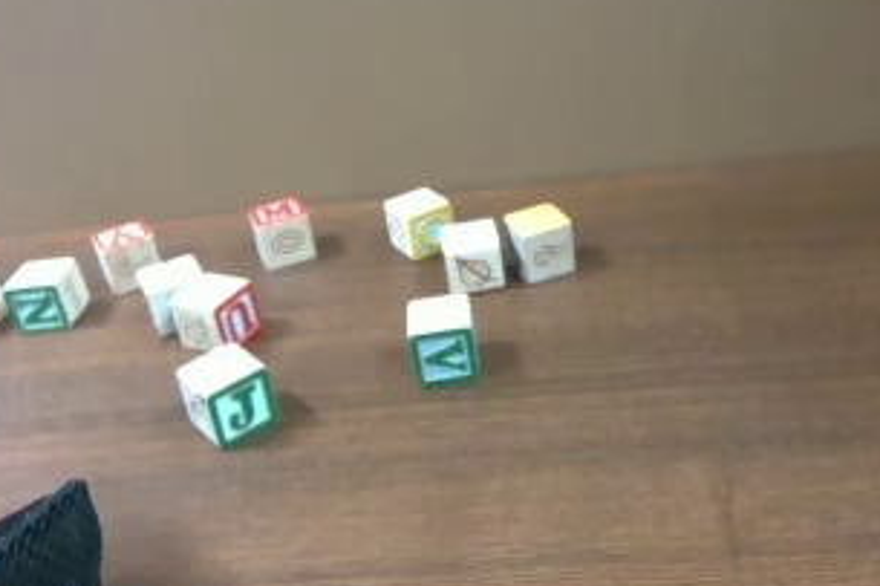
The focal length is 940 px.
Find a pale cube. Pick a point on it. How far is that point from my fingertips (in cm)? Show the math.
Where the fingertips would meet: at (548, 543), depth ≈ 9.5 cm
Pale cube: at (538, 226), depth ≈ 51.5 cm
Forward = object depth − fingertip depth = 51.5 − 9.5 = 42.0 cm
Right of the fingertips ≈ -0.7 cm
Down from the fingertips ≈ -2.0 cm
Straight-line distance = √(forward² + right² + down²) = √(42.0² + (-0.7)² + (-2.0)²) = 42.1 cm
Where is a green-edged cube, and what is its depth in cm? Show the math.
Pixel: (229, 394)
Opposite edges: (208, 352), (251, 440)
Apparent size = √((251 − 208)² + (440 − 352)²) = 98 px
True size ≈ 4.5 cm
Distance from the camera = focal length × true size / apparent size = 940 × 4.5 / 98 = 43.2 cm
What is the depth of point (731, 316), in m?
0.472
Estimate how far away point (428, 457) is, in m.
0.394
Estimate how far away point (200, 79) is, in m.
0.609
